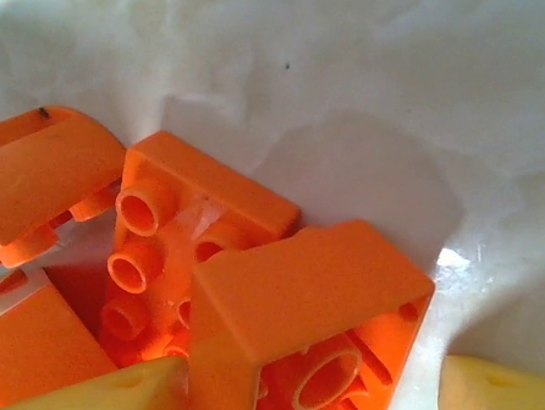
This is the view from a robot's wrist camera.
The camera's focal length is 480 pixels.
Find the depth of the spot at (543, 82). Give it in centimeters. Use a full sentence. The camera is separated from the spot at (543, 82) by 6.1 cm.
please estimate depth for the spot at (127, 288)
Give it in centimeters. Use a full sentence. Measured from the camera, the spot at (127, 288) is 9.8 cm away.
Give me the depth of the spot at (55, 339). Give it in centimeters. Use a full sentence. The estimated depth of the spot at (55, 339) from the camera is 9.4 cm.
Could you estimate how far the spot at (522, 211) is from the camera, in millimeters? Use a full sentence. The depth of the spot at (522, 211) is 70 mm.
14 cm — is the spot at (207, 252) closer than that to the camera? Yep
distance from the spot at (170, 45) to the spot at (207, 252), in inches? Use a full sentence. The 3D distance between the spot at (170, 45) and the spot at (207, 252) comes to 1.5 in.
